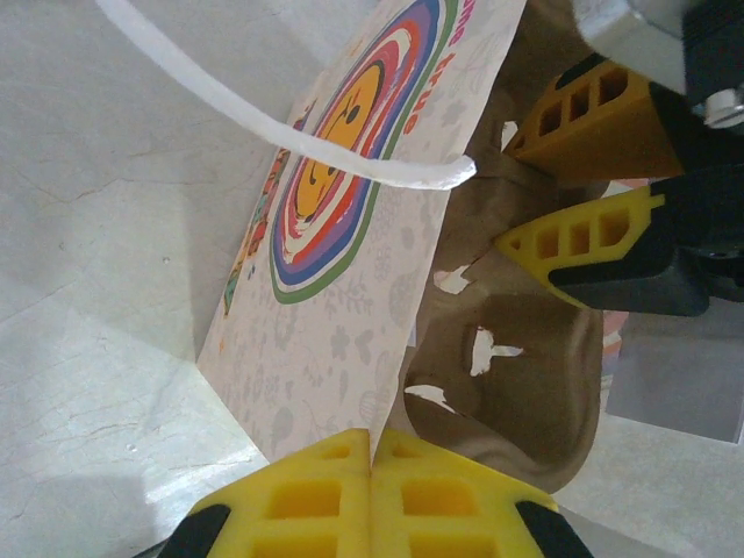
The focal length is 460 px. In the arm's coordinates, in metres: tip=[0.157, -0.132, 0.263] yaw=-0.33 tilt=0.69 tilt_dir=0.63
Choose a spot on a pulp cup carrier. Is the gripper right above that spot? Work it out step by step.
Pulp cup carrier: at (512, 362)
Spot straight below the gripper: (321, 425)
Offset right in the picture ~ 0.097 m
Offset up in the picture ~ 0.009 m
Picture right, in the arm's axes = (cos(yaw), sin(yaw)) = (cos(-0.33), sin(-0.33)) = (0.946, -0.324)
Picture up, in the arm's axes = (-sin(yaw), cos(yaw)) = (0.324, 0.946)
Move = offset right * picture right + offset up * picture up = 0.097 * (0.946, -0.324) + 0.009 * (0.324, 0.946) = (0.095, -0.023) m
New position = tip + move = (0.157, -0.132) + (0.095, -0.023) = (0.252, -0.155) m
Distance to move = sqrt(0.095**2 + (-0.023)**2) = 0.098 m
Lined up (within 0.02 m)? 0.098 >= 0.02, so no
